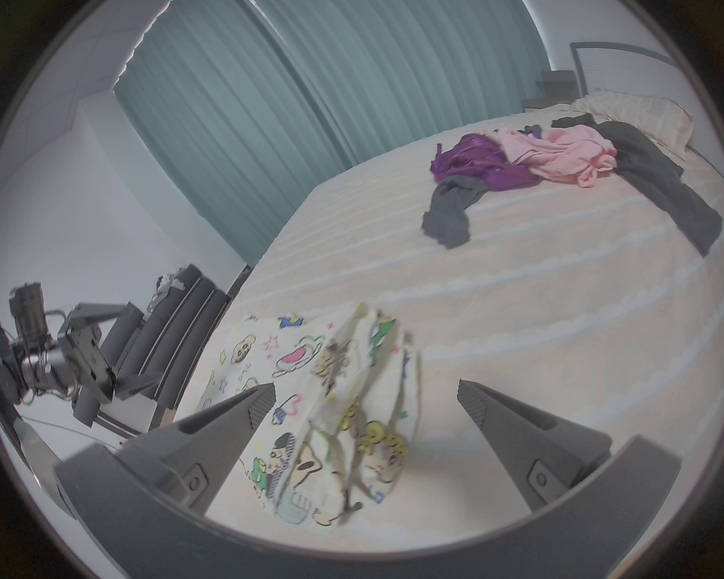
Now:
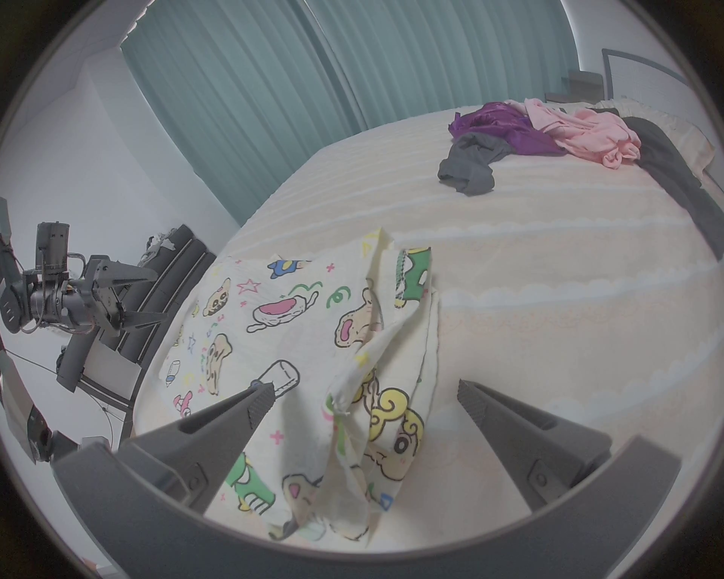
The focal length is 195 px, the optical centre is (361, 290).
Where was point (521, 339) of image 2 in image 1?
[483, 382]
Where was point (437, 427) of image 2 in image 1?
[420, 449]
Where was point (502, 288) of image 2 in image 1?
[470, 340]
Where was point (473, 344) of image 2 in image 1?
[446, 388]
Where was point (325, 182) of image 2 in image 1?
[324, 229]
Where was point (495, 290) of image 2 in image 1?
[465, 342]
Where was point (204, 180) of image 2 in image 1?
[208, 220]
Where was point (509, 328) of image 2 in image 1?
[474, 373]
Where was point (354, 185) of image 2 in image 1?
[350, 236]
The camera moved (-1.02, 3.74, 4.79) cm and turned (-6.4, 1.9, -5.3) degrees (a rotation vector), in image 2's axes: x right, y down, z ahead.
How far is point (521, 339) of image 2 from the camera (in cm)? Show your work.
Match in image 1: (483, 382)
Lens distortion: too large to triangulate
Depth ≈ 9.6 cm
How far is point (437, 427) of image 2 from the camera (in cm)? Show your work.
Match in image 1: (420, 449)
Lens distortion: too large to triangulate
Depth ≈ 8.7 cm
